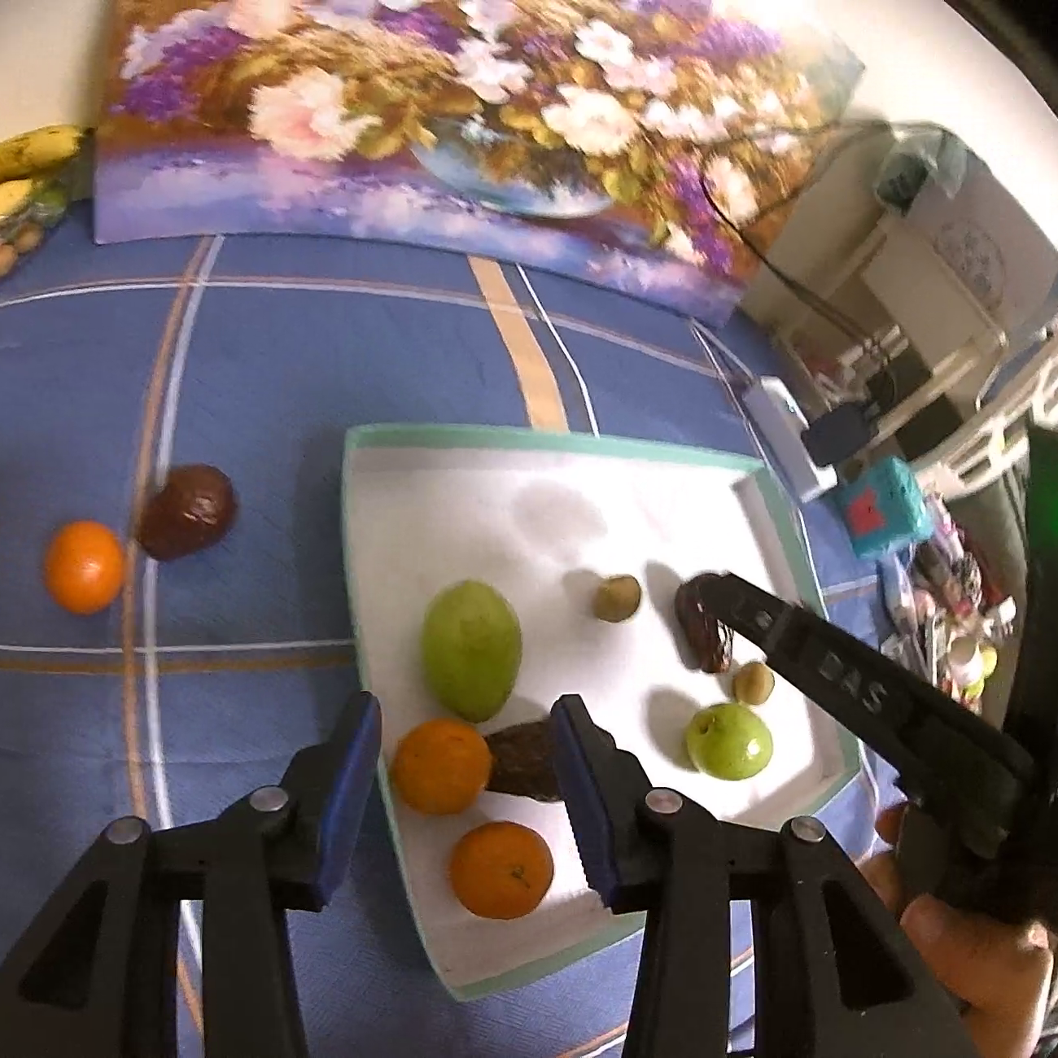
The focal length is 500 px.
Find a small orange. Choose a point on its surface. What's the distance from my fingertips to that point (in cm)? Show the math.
Where the fingertips would meet: at (457, 702), depth ≈ 13.1 cm
Small orange: at (440, 773), depth ≈ 15.5 cm
Forward = object depth - fingertip depth = 15.5 - 13.1 = 2.4 cm
Right of the fingertips ≈ -0.6 cm
Down from the fingertips ≈ 3.1 cm
Distance = √(forward² + right² + down²) = √(2.4² + (-0.6)² + 3.1²) = 4.0 cm
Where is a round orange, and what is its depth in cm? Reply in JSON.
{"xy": [503, 868], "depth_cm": 14.8}
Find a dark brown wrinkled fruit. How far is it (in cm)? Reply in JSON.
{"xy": [191, 512], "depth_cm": 16.7}
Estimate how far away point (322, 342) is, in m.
0.25
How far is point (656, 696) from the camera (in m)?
0.23
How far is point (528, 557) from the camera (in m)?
0.24
